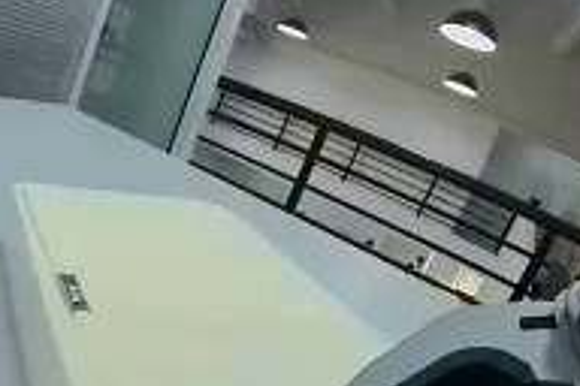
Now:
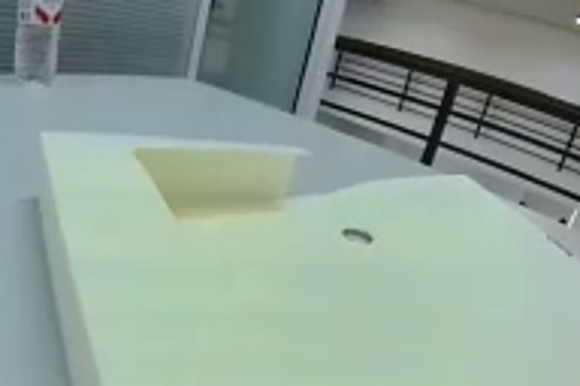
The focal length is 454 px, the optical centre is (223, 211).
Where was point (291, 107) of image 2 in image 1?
[170, 138]
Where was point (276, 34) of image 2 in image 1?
[162, 66]
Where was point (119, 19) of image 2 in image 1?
[8, 37]
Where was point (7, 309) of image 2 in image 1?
out of view
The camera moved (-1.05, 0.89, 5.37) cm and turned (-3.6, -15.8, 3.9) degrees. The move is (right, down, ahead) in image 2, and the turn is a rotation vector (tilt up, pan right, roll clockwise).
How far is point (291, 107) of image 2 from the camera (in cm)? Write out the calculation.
Same point in image 1: (170, 138)
Lens distortion: small
Without the rotation = (170, 138) rotated by (3.6, 15.8, -3.9) degrees = (290, 107)
Shift in x = 290 - 291 = -1 px, too small to triangulate
Estimated depth ≈ 257.6 cm
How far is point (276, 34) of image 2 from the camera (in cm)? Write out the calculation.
Same point in image 1: (162, 66)
Lens distortion: too large to triangulate
Estimated depth ≈ 228.0 cm
